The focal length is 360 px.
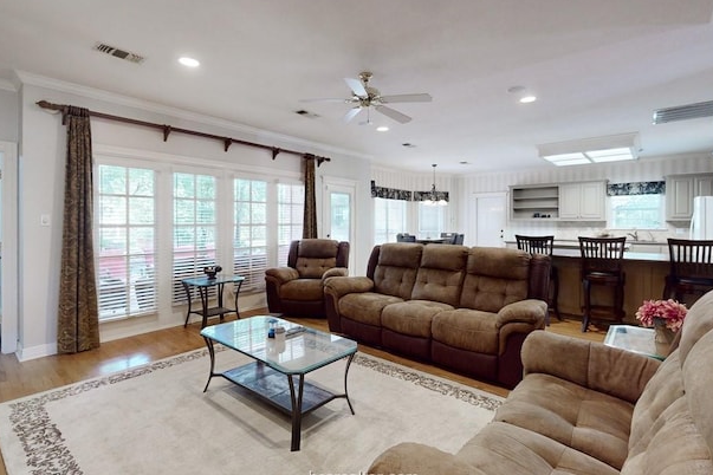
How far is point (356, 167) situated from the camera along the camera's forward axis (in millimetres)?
6995

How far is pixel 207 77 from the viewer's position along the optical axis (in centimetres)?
350

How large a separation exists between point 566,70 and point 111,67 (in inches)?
160

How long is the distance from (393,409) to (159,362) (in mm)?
2232

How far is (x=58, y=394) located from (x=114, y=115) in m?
2.84

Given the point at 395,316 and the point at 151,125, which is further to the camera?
the point at 151,125

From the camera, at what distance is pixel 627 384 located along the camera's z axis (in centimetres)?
173

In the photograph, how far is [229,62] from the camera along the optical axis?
316 cm

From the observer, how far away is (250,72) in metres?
3.38

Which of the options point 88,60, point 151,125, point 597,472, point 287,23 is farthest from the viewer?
point 151,125

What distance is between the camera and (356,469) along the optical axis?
195 cm

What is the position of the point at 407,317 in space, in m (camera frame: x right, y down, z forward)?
(0.48, 0.74, 3.39)

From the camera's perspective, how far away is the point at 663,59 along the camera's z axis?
294 centimetres

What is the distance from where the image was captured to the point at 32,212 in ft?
11.7

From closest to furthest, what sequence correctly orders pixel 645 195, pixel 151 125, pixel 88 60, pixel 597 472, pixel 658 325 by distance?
1. pixel 597 472
2. pixel 658 325
3. pixel 88 60
4. pixel 151 125
5. pixel 645 195

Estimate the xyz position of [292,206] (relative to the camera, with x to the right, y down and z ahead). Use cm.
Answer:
(-103, -51, 594)

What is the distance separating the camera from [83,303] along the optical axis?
3735mm

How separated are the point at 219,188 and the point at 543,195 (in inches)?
277

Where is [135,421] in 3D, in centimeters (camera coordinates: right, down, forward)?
(-144, 120, 241)

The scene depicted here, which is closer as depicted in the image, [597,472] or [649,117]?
[597,472]

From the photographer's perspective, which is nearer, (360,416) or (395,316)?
(360,416)

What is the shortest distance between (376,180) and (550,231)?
419cm

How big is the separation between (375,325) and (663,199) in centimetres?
676
